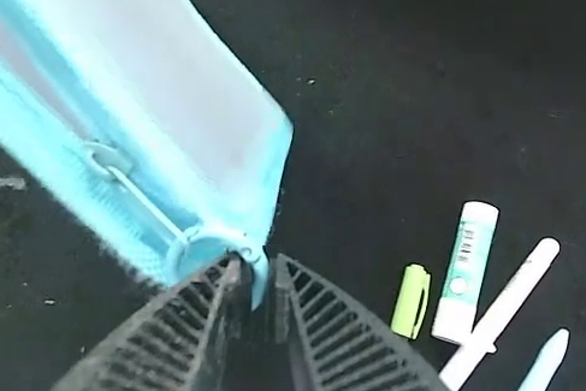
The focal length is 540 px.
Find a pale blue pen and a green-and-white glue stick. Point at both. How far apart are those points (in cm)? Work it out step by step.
Pale blue pen: pixel (533, 387), depth ~ 30.9 cm
Green-and-white glue stick: pixel (465, 272), depth ~ 31.3 cm
Gap across the image ~ 7.4 cm
Depth gap = 31.3 - 30.9 = 0.4 cm
Total distance = sqrt(gap across the image**2 + depth gap**2) = sqrt(7.4**2 + 0.4**2) = 7.4 cm
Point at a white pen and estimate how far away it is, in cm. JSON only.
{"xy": [507, 314], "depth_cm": 31.4}
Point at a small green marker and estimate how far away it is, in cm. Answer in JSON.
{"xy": [412, 302], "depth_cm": 30.9}
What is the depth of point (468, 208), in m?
0.32
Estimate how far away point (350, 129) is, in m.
0.33
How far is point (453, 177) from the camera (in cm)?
33.4
